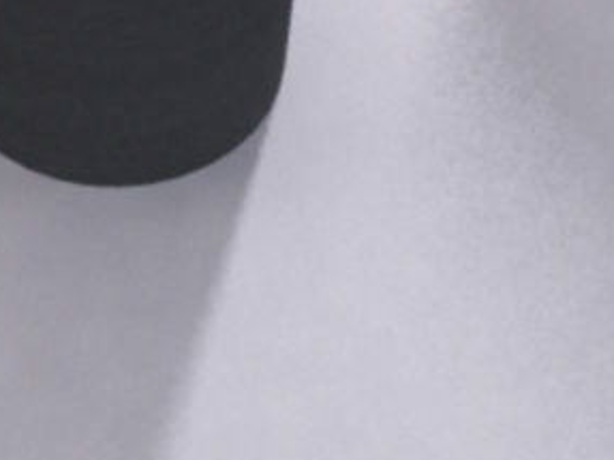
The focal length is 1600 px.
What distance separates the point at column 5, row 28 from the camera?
33.1 cm.
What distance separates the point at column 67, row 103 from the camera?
34.5 cm.
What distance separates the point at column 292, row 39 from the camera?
40.0 cm.
